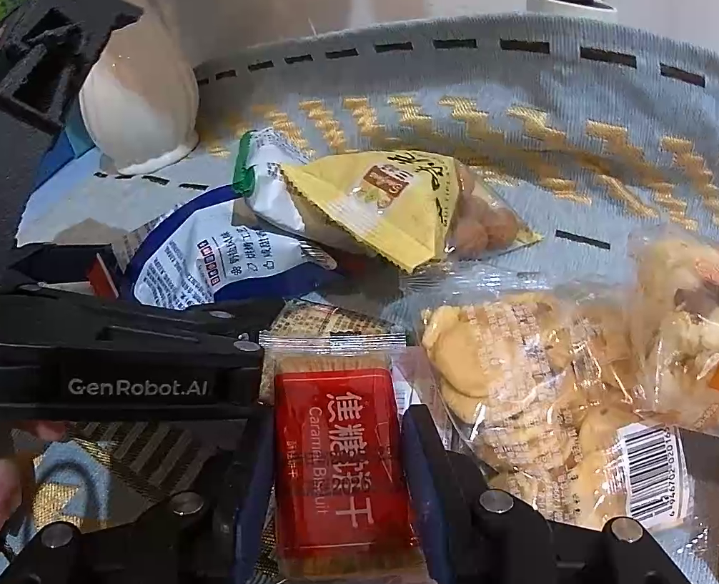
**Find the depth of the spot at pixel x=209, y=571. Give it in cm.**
About 6.0cm.

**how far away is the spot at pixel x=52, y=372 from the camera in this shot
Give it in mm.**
Roughly 75mm from the viewpoint.

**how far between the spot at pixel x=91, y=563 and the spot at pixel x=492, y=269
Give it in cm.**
Somewhere around 15.4cm.

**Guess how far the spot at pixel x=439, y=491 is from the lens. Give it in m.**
Its depth is about 0.080m.

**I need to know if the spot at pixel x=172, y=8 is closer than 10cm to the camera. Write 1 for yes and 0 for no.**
0

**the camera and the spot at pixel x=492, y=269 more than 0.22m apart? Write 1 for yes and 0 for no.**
0

